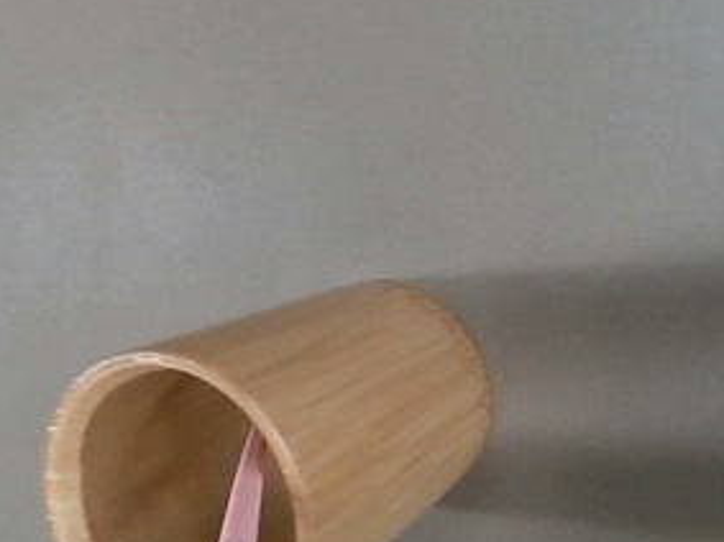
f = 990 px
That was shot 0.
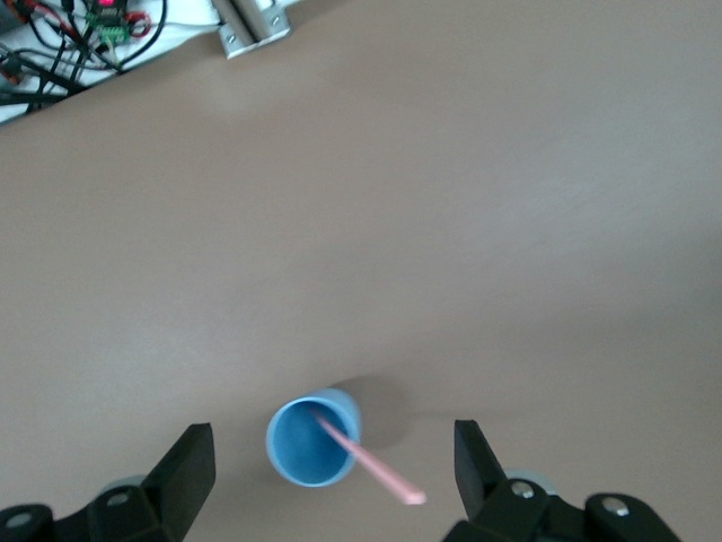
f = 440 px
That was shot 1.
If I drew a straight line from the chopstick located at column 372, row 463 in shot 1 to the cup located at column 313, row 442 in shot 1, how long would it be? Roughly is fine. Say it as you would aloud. one hundred fifty-six millimetres
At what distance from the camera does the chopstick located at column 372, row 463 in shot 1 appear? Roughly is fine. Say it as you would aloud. three hundred five millimetres
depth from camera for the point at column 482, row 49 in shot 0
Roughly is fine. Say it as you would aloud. three hundred twenty-five millimetres
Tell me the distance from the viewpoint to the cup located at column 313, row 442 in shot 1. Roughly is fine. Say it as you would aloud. four hundred forty-five millimetres
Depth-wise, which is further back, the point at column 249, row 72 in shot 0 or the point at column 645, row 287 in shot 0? the point at column 249, row 72 in shot 0
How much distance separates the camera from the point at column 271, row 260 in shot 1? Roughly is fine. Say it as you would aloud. five hundred ten millimetres
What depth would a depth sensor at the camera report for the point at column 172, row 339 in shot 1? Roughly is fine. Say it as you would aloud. five hundred fifteen millimetres
